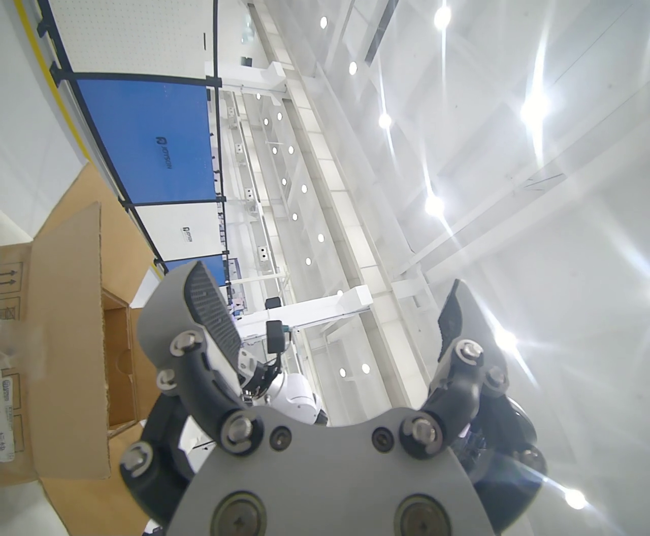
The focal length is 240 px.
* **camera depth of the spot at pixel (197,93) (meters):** 1.916
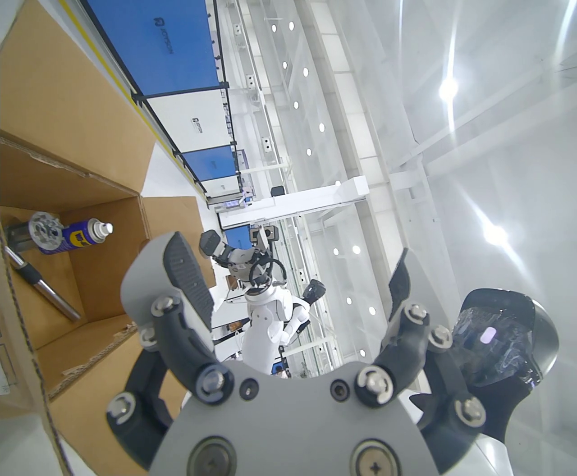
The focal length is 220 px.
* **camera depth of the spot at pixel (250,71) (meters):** 6.001
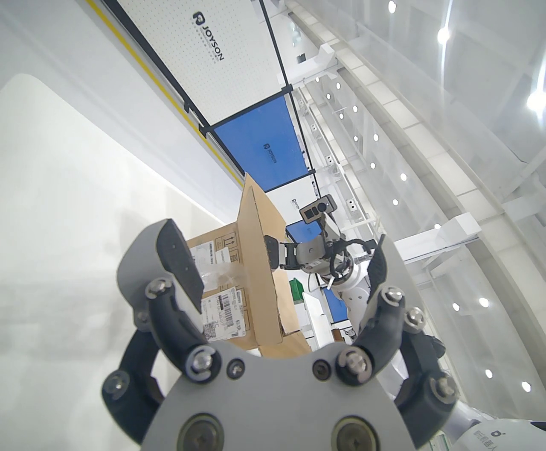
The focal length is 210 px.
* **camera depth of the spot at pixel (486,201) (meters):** 3.748
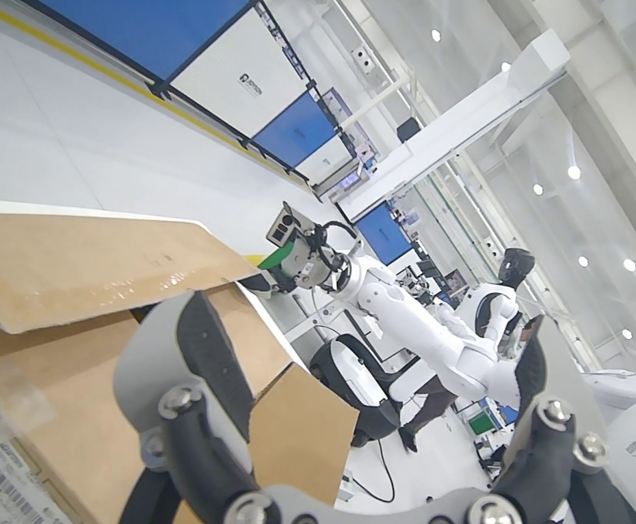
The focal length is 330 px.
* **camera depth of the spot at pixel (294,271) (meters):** 0.489
